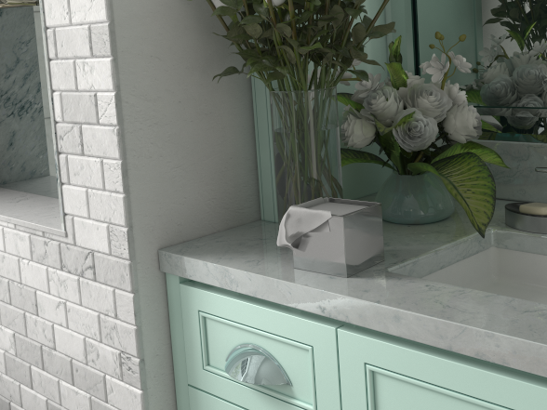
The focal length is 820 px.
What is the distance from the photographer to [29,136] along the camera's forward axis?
218 centimetres

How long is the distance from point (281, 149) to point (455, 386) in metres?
0.56

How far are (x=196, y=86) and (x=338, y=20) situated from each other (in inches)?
13.9

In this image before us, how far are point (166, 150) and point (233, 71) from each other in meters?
0.21

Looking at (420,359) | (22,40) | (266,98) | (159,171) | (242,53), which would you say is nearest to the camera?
(420,359)

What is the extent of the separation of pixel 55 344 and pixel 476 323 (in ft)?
3.53

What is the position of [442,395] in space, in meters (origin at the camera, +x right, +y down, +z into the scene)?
(0.24, 0.27, 1.26)

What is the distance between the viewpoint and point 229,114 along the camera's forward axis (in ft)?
5.80

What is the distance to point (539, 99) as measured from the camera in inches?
71.4

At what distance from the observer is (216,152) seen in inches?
69.0

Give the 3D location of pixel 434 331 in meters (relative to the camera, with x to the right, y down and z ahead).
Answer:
(0.23, 0.18, 1.22)

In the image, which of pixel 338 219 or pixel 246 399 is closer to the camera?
pixel 338 219

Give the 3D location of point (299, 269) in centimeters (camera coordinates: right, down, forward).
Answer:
(4, 11, 149)

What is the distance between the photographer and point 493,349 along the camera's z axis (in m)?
1.16

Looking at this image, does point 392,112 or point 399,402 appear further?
point 392,112

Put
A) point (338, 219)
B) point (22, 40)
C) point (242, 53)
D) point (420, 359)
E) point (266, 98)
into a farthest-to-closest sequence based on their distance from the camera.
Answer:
1. point (22, 40)
2. point (266, 98)
3. point (242, 53)
4. point (338, 219)
5. point (420, 359)

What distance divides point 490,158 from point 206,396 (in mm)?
764

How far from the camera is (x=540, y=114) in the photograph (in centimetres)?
180

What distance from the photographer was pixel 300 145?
156cm

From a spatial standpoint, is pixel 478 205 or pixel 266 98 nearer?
pixel 478 205

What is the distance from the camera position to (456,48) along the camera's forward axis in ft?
6.31

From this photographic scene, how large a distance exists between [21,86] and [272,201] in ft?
2.67

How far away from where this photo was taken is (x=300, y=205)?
4.88 ft
